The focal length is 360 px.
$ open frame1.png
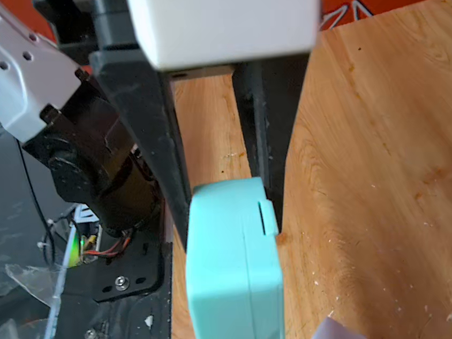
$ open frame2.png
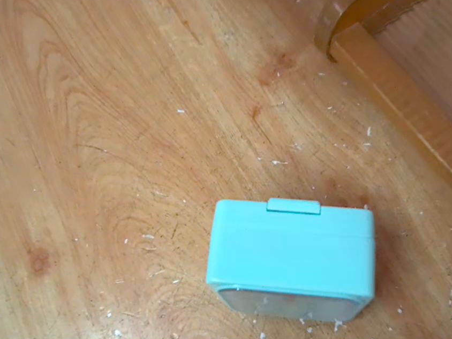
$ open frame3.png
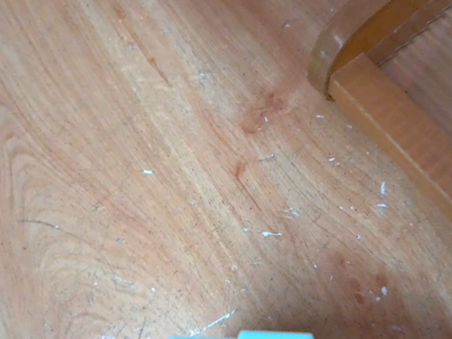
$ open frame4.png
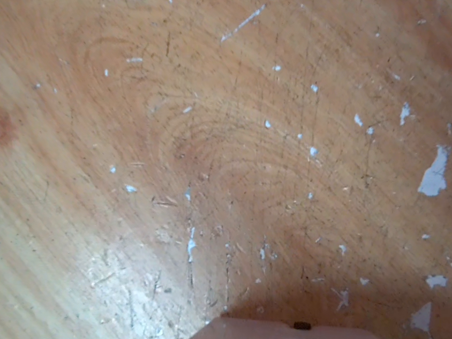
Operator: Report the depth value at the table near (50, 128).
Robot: About 16.0 cm.
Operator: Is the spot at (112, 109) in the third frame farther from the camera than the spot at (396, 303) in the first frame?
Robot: No.
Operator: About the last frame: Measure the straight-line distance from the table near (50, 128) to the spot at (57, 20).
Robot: About 4.1 cm.
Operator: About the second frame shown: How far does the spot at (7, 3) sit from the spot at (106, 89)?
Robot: About 10.4 cm.
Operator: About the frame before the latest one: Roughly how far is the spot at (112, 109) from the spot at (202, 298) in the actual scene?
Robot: About 10.4 cm.
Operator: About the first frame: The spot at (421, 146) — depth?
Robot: About 37.8 cm.
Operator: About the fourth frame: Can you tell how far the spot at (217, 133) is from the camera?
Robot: About 14.9 cm.
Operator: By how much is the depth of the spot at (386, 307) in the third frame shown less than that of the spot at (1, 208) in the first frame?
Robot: 39.3 cm.
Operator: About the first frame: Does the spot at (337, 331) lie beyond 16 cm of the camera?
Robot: Yes.
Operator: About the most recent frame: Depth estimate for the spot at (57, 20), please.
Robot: About 16.5 cm.
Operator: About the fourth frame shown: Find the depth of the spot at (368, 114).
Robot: About 14.0 cm.
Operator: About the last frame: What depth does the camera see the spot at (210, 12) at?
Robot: About 15.5 cm.
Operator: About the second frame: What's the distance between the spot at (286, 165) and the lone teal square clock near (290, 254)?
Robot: About 8.5 cm.
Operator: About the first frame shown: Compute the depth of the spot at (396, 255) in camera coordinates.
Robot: About 30.4 cm.
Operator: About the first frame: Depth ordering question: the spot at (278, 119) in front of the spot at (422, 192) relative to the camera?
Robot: Yes.
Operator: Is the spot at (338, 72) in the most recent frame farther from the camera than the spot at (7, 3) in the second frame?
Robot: No.
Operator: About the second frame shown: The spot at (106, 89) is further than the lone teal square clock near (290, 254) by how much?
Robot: About 12.0 cm.
